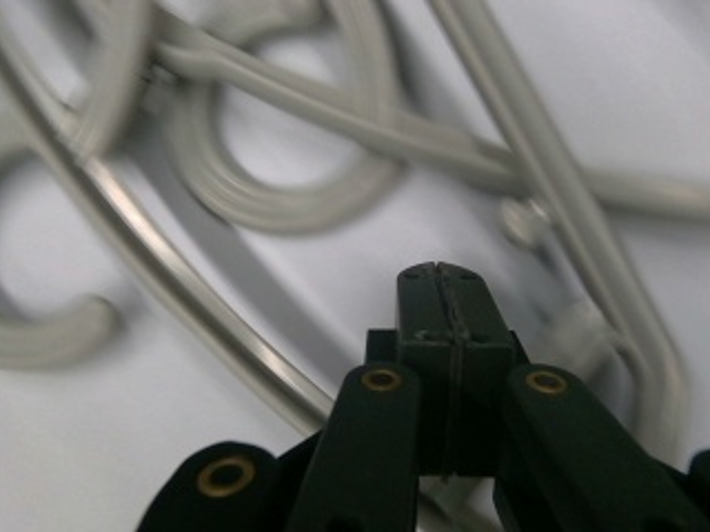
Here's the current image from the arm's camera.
(1) How far does the spot at (149, 278) lie from the point of view of this shot?
1. 6 cm 2. 9 cm 3. 18 cm 4. 12 cm
Solution: 4
(2) Checking: how far is the spot at (560, 23) from my camera right now?
1. 3 cm 2. 4 cm 3. 7 cm 4. 12 cm
Solution: 4
(3) Which of these is closer to the viewer: the spot at (440, 508) or the spot at (183, 326)?
1. the spot at (183, 326) 2. the spot at (440, 508)
Solution: 2
(4) Guess how far the spot at (205, 244) is from the lens.
1. 23 cm 2. 13 cm 3. 7 cm
Solution: 2
(5) How far off is the spot at (185, 300) from whoever took this picture?
1. 12 cm 2. 7 cm
Solution: 1
(6) How far from the camera would you say the spot at (240, 202) is?
1. 23 cm 2. 43 cm 3. 12 cm
Solution: 3
(7) How far is the spot at (440, 508) from the spot at (205, 244)?
1. 14 cm 2. 8 cm
Solution: 2
